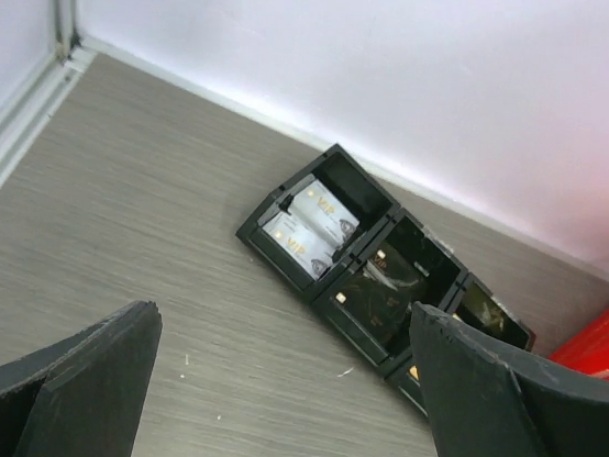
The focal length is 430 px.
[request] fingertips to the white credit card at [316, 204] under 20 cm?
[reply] No.
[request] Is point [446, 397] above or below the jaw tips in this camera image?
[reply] Below.
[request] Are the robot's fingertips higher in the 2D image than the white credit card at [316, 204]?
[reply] No.
